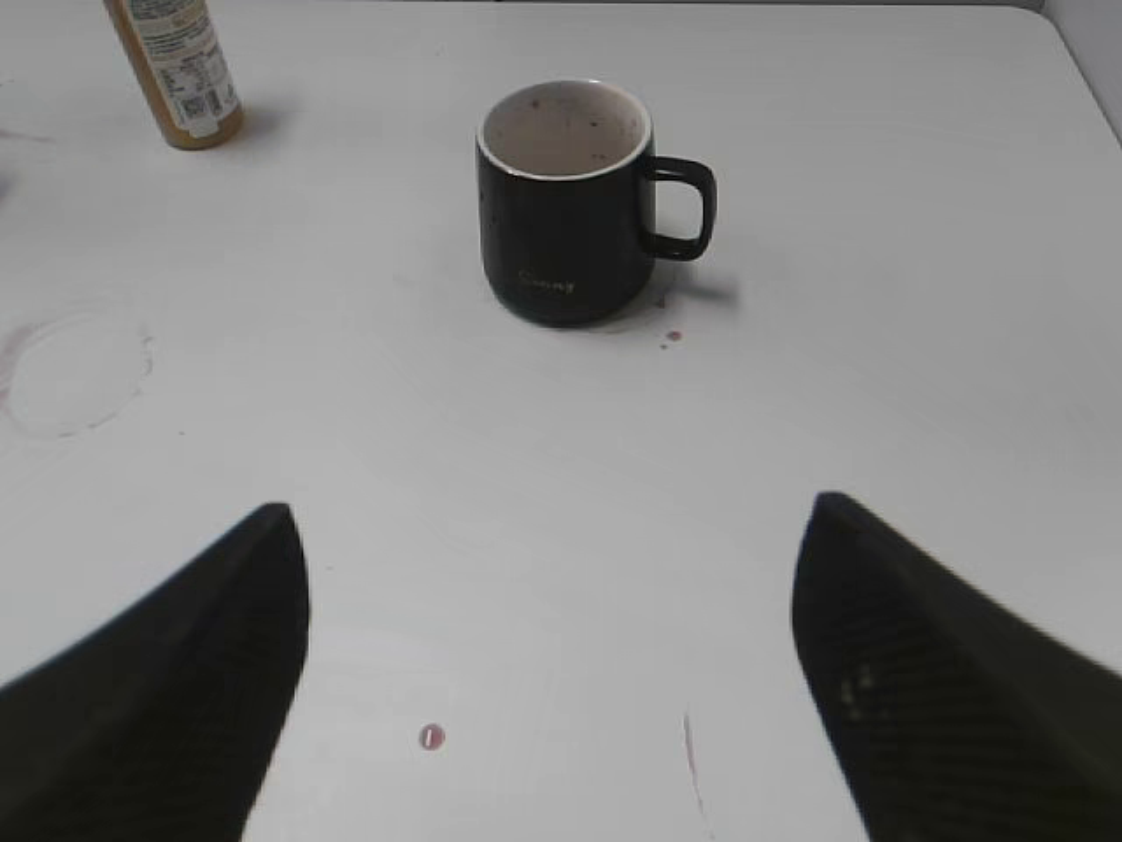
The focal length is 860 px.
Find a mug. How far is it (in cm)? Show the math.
Location: (582, 253)
Edge pixels: (596, 81), (596, 320)
Span in pixels = 320 - 81 = 239 px
True span: about 11.4 cm
Distance from the camera = focal length * true span / span in pixels = 860 * 11.4 / 239 = 41.0 cm
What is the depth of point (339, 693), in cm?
32.0
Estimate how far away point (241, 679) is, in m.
0.098
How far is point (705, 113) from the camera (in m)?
0.545
